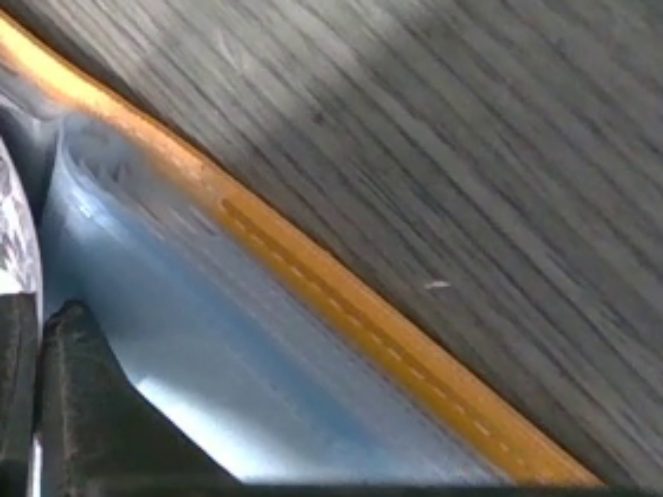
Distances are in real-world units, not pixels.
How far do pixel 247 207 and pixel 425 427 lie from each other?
33 millimetres

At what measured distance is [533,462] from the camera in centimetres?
12.4

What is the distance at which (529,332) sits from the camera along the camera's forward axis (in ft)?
0.388

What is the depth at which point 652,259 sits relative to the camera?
10.5cm

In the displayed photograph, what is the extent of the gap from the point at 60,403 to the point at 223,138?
4.4 cm

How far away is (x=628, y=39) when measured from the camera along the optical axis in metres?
0.093

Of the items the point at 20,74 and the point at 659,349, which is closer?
the point at 659,349

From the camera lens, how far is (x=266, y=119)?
0.401ft

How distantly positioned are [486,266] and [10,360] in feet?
0.170

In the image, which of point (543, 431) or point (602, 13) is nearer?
point (602, 13)

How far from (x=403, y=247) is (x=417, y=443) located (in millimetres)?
24

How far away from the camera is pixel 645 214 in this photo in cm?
10.2

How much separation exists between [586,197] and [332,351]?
38 millimetres

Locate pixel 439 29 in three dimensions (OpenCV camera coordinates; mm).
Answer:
(10, -21, 103)

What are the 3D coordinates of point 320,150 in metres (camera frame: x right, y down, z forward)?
(-0.002, -0.011, 0.120)

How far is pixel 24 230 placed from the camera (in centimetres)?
14.1

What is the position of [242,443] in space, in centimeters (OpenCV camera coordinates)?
(-1.2, 2.7, 14.4)

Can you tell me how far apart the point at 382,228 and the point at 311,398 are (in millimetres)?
25

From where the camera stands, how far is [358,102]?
4.45 inches

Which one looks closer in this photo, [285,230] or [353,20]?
[353,20]

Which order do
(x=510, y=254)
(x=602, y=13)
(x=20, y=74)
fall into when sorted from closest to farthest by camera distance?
1. (x=602, y=13)
2. (x=510, y=254)
3. (x=20, y=74)

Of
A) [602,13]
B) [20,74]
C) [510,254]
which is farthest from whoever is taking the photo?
[20,74]

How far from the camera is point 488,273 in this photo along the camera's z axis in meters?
0.117
